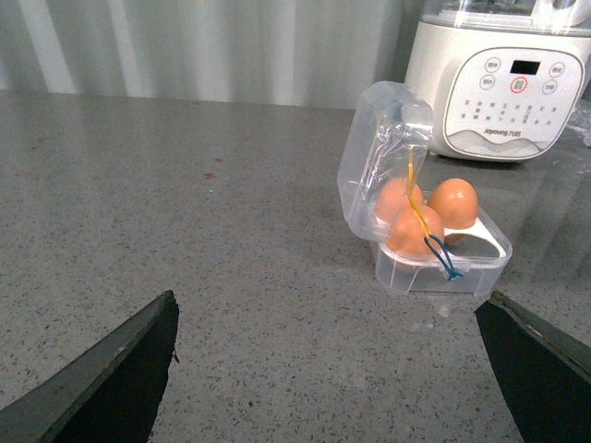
does the gripper need to shift right to line up with the egg seen at <386, 208>
True or false? Answer: true
does the gripper need to shift right to line up with the white appliance
True or false? Answer: true
Ignoring left-right and up-down, how far ahead of the fingers along the gripper's pointing direction is the white appliance? Report lengths in cm. Say it as you would aloud. Answer: thirty-nine centimetres
Along the line the hand is pointing, how far ahead of the fingertips does the egg seen at <386, 208> lie? Report lengths in cm. Say it as you would aloud. Answer: fifteen centimetres
According to the camera on the gripper, do we move up or down to point at the white appliance? Answer: up
